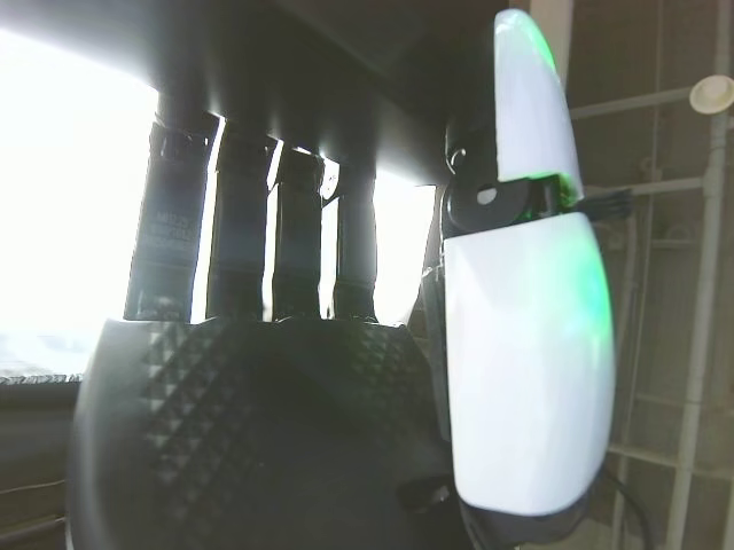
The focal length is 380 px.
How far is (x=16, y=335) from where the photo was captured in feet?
1.028

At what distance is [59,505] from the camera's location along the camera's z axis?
45.9 cm

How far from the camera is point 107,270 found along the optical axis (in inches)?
13.80
